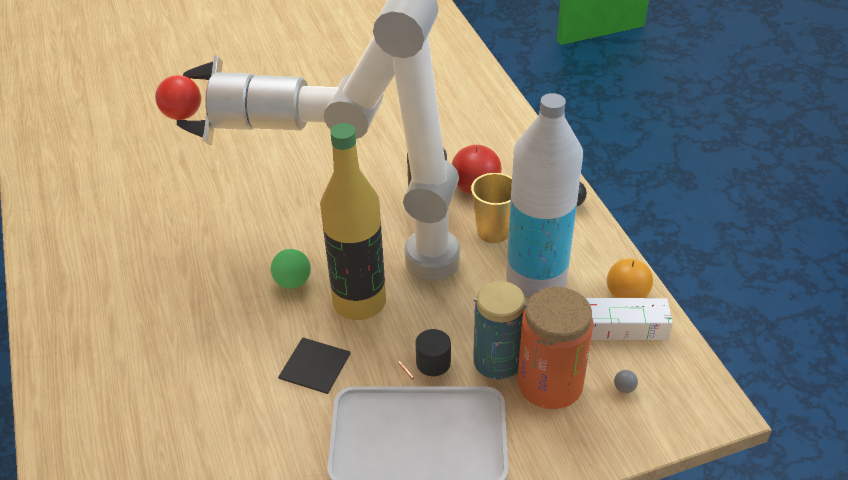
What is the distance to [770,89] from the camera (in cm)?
314.5

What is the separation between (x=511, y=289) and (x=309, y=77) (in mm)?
738

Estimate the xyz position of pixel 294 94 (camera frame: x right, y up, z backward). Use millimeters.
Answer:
(-170, 191, -1247)

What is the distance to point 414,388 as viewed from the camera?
1.223m

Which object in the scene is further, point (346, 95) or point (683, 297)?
point (683, 297)

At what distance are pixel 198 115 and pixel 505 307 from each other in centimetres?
76.8

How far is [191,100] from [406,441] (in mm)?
536

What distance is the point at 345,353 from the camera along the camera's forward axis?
127.4cm

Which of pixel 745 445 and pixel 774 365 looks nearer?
pixel 745 445

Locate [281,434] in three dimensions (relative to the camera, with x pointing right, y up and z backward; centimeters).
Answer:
(-17.8, -24.3, -118.9)

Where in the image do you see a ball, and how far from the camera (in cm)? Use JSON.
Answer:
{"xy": [290, 268], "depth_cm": 132.7}

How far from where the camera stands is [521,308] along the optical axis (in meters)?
1.163

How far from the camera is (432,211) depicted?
1.280 metres

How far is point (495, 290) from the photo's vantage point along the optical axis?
1182 mm

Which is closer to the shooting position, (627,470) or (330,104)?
(627,470)

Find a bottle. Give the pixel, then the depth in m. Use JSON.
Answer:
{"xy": [352, 233], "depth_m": 1.205}

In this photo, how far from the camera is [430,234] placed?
4.350ft

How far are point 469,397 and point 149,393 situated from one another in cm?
41.6

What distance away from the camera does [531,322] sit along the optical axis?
1.122m
